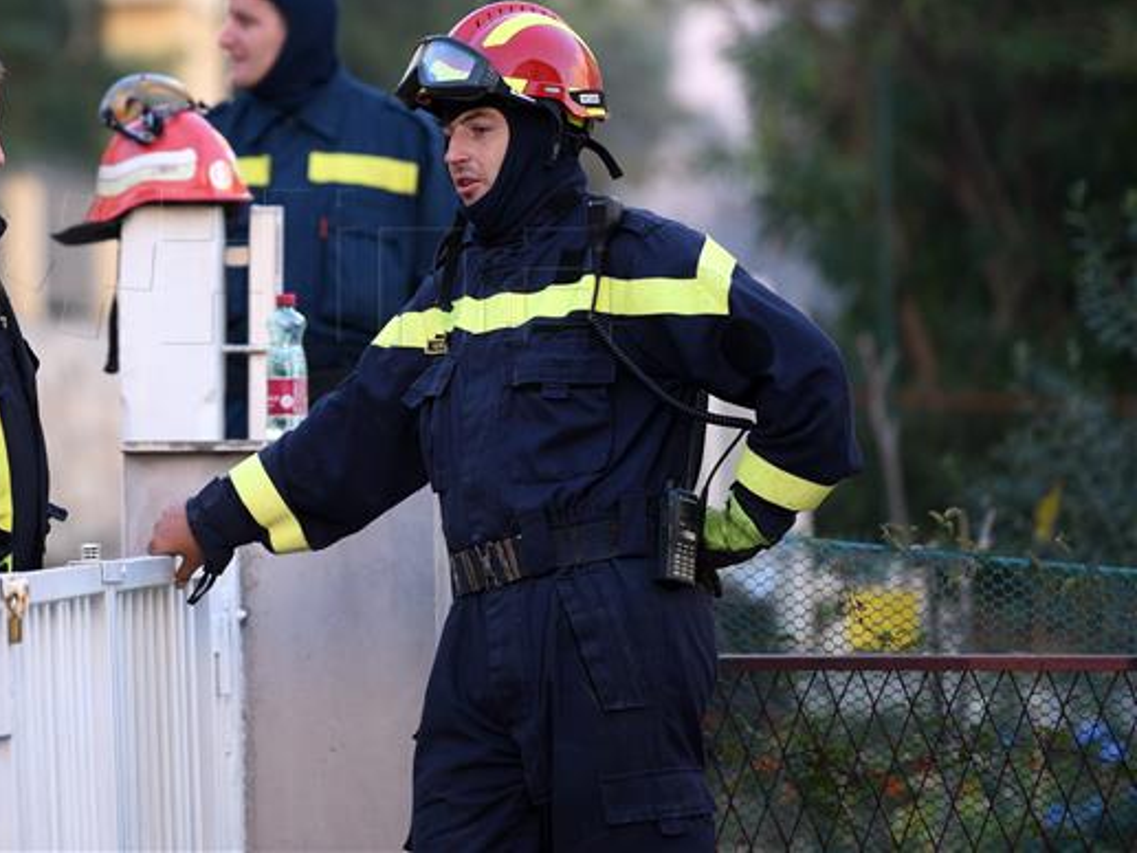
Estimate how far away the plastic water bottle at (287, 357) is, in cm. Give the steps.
Edge pixels: (287, 292), (287, 431)
Actual size ~ 32.1 cm
Apparent size = 431 - 292 = 139 px
Focal length ~ 5300 px
Depth = focal length * actual size / apparent size = 5300 * 32.1 / 139 = 1224.0 cm
